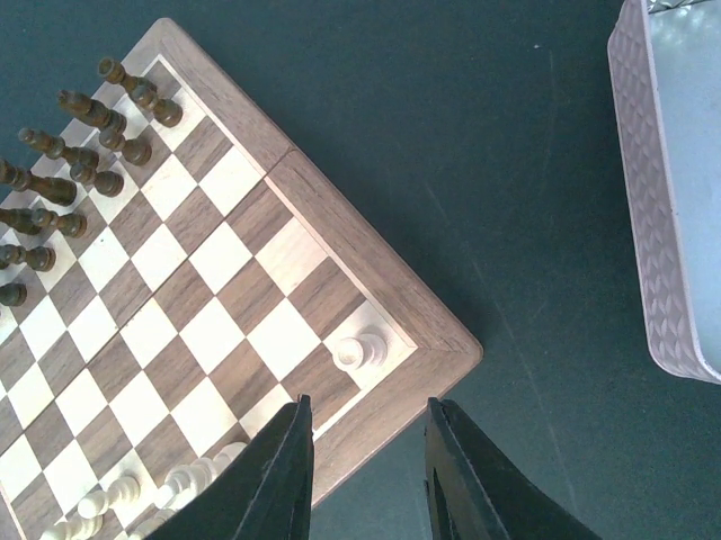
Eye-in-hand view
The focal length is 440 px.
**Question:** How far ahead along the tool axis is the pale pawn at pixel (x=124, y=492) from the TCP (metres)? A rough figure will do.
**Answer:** About 0.08 metres.

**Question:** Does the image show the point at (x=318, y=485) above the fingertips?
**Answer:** No.

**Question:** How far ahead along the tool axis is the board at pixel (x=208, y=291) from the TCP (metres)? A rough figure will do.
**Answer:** About 0.14 metres.

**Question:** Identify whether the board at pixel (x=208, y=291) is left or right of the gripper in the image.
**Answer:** Left.

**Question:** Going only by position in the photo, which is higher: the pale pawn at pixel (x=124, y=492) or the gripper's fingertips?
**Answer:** The gripper's fingertips.

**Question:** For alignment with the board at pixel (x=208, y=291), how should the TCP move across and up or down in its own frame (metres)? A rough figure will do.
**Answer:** Left: 0.08 metres / down: 0.04 metres.

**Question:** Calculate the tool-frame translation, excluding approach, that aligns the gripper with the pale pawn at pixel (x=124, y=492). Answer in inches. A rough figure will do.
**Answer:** Left: 5 inches / down: 5 inches.

